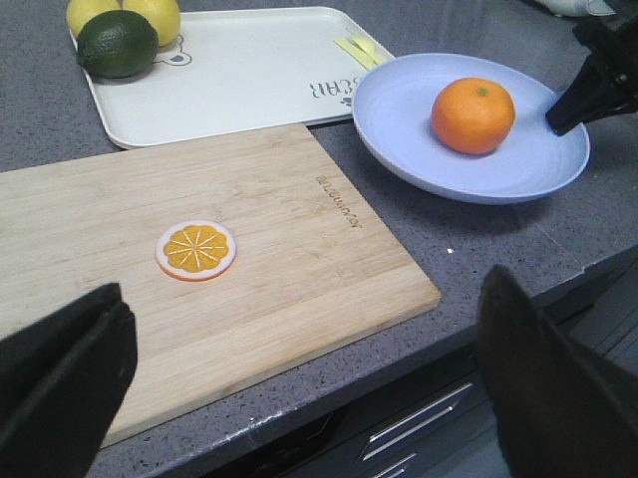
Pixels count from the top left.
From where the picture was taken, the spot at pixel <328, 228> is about 40.3 centimetres away.
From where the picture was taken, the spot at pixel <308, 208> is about 41.7 centimetres away.
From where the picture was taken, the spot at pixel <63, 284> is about 32.7 centimetres away.
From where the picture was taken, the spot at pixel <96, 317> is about 8.7 centimetres away.
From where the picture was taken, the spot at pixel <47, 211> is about 36.8 centimetres away.
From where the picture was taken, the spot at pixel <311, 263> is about 37.5 centimetres away.
